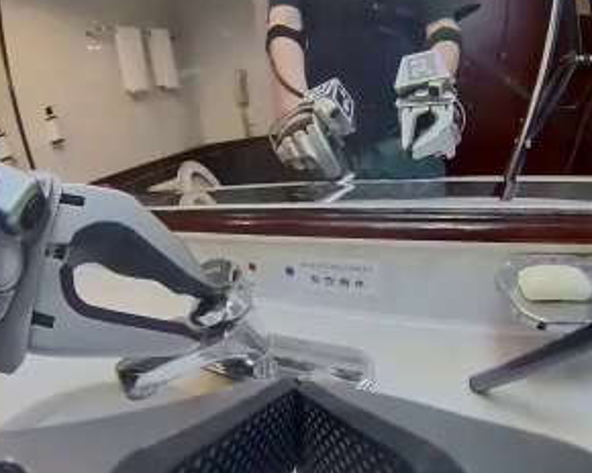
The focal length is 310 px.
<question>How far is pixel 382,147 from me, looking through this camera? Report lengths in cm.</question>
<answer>The camera is 81.6 centimeters from pixel 382,147.</answer>
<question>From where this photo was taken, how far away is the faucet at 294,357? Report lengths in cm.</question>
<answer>Maybe 30.6 centimeters.</answer>
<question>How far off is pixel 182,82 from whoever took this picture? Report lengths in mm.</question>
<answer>About 1803 millimeters from the camera.</answer>
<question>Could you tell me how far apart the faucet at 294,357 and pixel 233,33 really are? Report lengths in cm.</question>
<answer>Straight line: 198.7 centimeters.</answer>
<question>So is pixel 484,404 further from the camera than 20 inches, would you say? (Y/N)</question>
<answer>N</answer>
